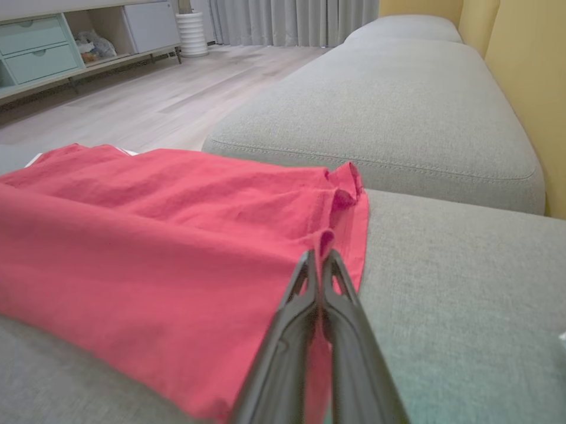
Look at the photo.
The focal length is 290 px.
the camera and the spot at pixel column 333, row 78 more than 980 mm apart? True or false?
false
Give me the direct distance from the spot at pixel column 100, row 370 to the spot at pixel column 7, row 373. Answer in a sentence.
Measured point to point, the spot at pixel column 100, row 370 and the spot at pixel column 7, row 373 are 49 mm apart.
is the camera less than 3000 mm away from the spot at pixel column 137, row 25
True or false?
true
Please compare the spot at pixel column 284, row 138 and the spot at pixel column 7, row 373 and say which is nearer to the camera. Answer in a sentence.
Of the spot at pixel column 284, row 138 and the spot at pixel column 7, row 373, the lower depth value goes to the spot at pixel column 7, row 373.
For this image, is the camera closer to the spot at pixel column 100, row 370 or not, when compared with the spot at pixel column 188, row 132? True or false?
true
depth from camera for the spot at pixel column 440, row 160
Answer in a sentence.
The depth of the spot at pixel column 440, row 160 is 374 mm.
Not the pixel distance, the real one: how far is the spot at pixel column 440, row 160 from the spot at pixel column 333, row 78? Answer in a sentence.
The distance of the spot at pixel column 440, row 160 from the spot at pixel column 333, row 78 is about 344 mm.
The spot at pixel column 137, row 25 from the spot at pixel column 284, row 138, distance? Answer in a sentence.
The segment joining the spot at pixel column 137, row 25 and the spot at pixel column 284, row 138 has a length of 2522 mm.
